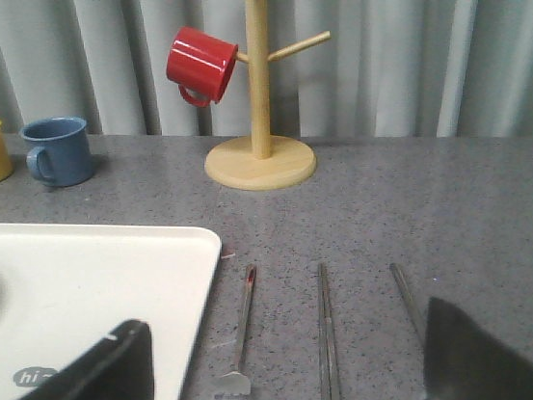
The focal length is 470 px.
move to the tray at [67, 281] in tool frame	Left 8 in, down 5 in and forward 11 in
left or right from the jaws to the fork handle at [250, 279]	Left
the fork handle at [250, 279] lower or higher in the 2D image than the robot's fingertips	Higher
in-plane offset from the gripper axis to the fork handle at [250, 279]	Left 1 in and down 5 in
